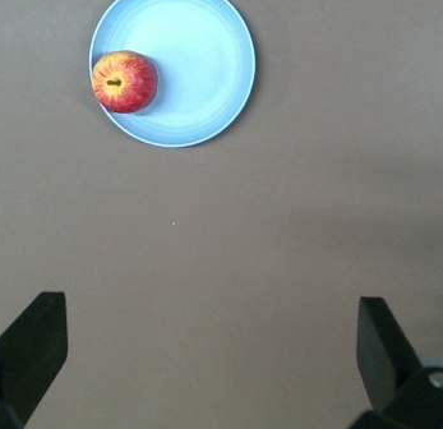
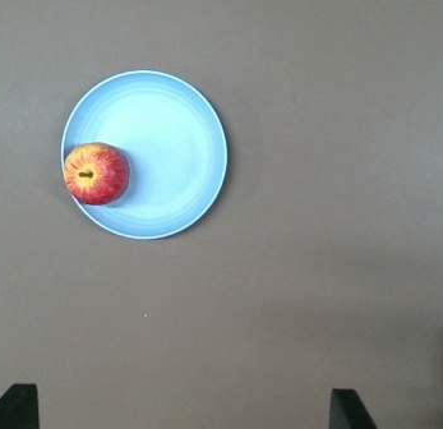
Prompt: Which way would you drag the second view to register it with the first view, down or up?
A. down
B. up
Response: B.

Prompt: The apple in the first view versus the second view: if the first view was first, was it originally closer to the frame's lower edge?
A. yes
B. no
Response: B.

